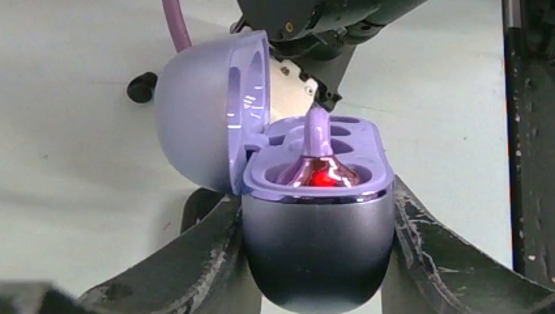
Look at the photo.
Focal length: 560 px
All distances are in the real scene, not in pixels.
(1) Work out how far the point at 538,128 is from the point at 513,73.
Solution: ~0.06 m
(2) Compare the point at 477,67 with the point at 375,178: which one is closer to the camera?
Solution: the point at 375,178
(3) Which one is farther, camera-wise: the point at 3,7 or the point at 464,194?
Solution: the point at 3,7
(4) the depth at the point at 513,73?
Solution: ~0.46 m
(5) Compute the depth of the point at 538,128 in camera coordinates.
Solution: ~0.44 m
